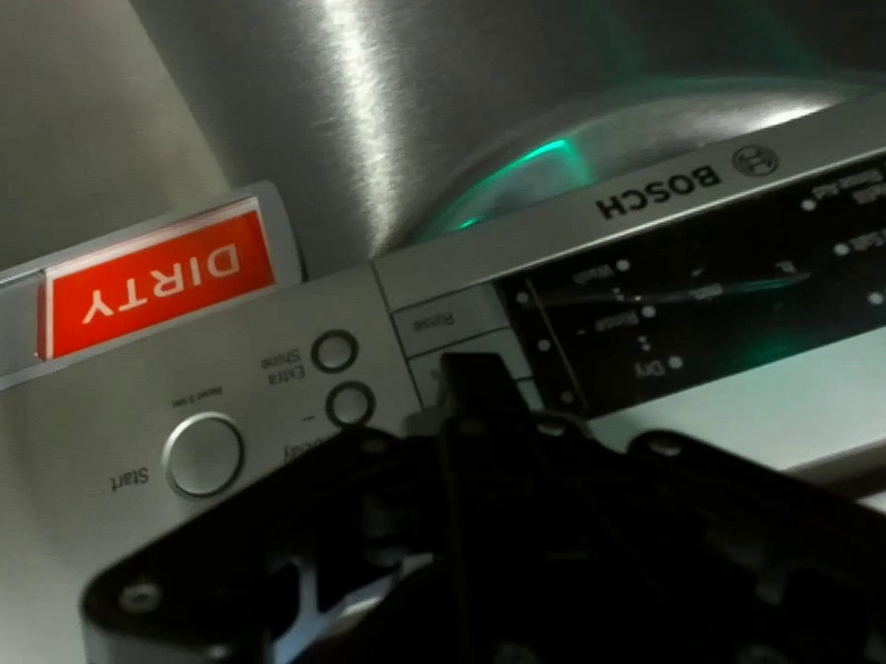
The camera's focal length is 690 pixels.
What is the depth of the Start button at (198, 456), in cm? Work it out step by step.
Real size ≈ 2.3 cm
Edge pixels: (163, 465), (243, 446)
Size in the image = sqrt((243 - 163)^2 + (465 - 446)^2) = 82 px
Depth = focal length * real size / size in the image = 690 * 2.3 / 82 = 19.4 cm
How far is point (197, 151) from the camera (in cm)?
27.0
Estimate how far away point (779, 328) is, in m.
0.17
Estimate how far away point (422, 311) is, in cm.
19.1
